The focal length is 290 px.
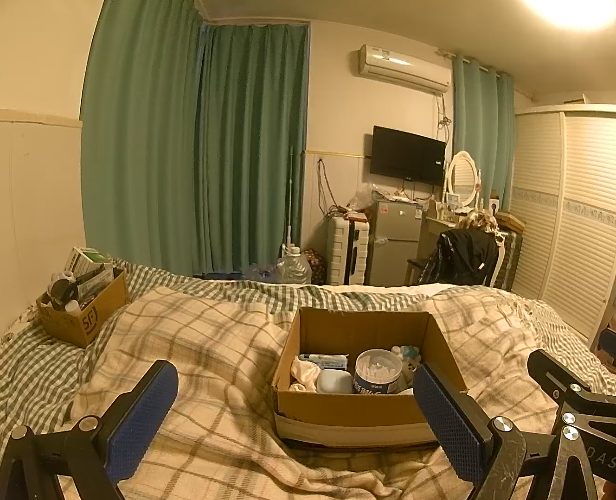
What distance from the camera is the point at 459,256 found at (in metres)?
1.461

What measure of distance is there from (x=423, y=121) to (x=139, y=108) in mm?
2343

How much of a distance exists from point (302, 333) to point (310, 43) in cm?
263.6

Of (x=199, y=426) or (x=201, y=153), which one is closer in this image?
(x=199, y=426)

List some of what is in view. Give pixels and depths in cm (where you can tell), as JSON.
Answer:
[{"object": "water jug", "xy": [294, 266]}, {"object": "pale blue case", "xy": [335, 381], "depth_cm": 34.6}, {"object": "open cardboard box", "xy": [352, 412], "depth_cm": 25.8}]

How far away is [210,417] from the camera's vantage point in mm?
260

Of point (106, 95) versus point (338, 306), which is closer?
point (338, 306)

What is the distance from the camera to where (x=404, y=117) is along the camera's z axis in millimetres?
2346

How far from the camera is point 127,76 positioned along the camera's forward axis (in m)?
0.945

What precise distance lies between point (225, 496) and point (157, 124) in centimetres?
175.4

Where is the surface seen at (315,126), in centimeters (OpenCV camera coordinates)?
(7.5, -108.7, 233.6)

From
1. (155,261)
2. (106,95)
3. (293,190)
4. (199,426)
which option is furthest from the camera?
(293,190)

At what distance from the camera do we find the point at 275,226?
252.9 centimetres

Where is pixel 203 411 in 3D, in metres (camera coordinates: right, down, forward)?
(-0.116, 0.178, 0.265)

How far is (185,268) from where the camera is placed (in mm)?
2125

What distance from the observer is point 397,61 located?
2.057 meters

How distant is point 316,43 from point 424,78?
3.359 feet

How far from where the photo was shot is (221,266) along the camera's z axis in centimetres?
253.8
